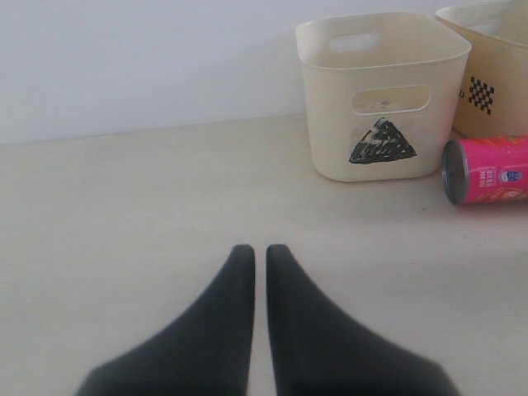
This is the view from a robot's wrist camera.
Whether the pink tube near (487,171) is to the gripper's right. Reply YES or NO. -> YES.
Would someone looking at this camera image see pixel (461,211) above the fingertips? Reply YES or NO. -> YES.
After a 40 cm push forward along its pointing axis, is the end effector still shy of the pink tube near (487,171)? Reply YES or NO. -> NO.
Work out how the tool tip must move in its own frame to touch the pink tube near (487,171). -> Right by 19.8 cm, down by 4.9 cm, forward by 24.2 cm.
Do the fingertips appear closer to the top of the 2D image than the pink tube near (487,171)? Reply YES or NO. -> NO.
